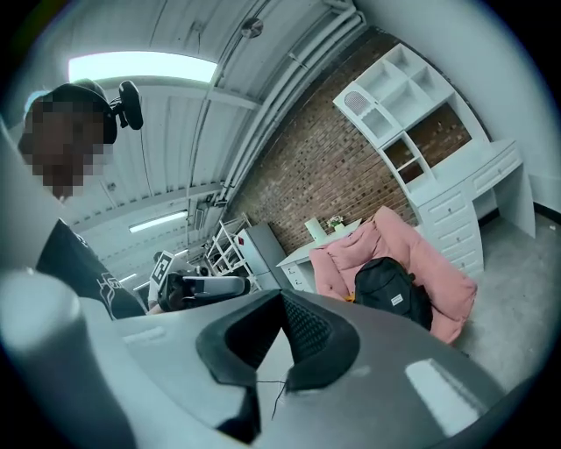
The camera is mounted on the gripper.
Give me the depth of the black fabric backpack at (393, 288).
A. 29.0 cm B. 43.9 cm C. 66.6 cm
B.

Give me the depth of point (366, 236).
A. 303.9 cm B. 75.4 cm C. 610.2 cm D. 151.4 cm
B.

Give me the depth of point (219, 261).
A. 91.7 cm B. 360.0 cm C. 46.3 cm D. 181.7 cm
B.

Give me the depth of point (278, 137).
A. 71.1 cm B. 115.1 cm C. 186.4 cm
C.

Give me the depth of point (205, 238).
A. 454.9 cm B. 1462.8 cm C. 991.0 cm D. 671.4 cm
A.

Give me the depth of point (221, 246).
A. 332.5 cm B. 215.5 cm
A.

